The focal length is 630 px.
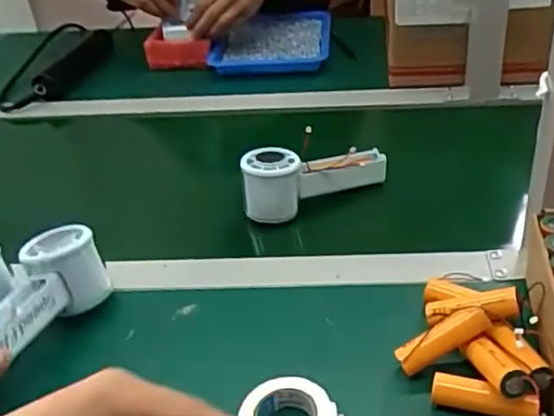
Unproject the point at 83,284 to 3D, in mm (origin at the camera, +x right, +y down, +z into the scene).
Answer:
(-155, 62, 530)

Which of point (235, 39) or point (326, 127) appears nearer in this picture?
point (326, 127)

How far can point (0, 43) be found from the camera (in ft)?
3.813

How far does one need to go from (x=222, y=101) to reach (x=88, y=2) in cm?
42.1

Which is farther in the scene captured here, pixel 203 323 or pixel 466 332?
pixel 203 323

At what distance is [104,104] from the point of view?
2.934 ft

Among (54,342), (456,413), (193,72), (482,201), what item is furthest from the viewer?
(193,72)

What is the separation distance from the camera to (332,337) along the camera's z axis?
1.627 ft

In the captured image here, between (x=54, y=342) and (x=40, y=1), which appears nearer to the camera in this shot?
(x=54, y=342)

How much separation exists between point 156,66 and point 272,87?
0.640 feet

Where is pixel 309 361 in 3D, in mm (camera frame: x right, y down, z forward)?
(25, 118, 484)

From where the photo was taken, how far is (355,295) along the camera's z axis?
1.745 feet

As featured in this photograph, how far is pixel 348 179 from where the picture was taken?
2.115 feet

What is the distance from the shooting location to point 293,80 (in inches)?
35.06

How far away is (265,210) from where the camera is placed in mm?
622

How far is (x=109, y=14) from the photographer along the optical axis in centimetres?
110.8

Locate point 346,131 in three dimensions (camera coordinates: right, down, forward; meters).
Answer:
(0.092, -0.101, 0.829)

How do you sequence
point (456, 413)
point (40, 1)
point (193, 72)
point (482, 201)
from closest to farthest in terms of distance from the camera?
point (456, 413), point (482, 201), point (193, 72), point (40, 1)

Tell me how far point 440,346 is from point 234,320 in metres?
0.176

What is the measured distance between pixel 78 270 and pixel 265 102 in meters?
0.401

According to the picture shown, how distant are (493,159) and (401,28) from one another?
0.206 m

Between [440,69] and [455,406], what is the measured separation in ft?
1.704

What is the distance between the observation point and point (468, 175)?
0.787 m
